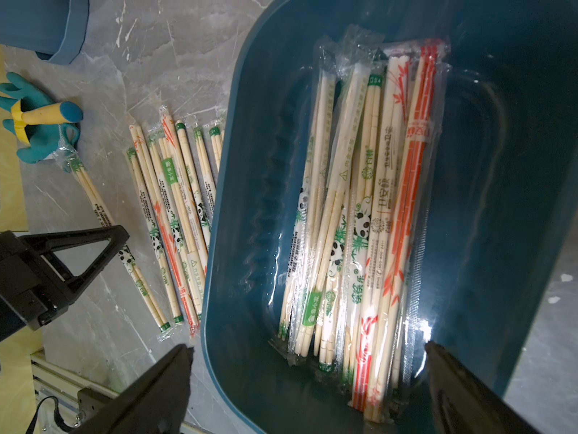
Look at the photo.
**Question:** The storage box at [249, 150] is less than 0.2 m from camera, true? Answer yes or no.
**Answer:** Yes

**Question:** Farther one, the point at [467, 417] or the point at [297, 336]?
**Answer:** The point at [297, 336]

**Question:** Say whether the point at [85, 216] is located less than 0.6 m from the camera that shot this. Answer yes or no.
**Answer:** Yes

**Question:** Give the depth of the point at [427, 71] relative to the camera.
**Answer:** Around 0.139 m

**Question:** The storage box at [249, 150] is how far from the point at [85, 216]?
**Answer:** Around 0.349 m

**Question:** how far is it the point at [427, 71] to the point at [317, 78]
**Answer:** Around 0.066 m

